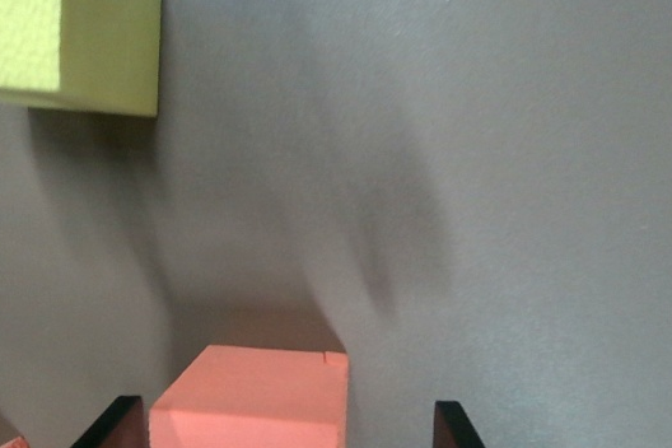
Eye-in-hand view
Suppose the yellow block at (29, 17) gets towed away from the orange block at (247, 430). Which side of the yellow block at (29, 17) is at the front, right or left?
left
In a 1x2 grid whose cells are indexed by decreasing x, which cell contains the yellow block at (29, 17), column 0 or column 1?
column 1
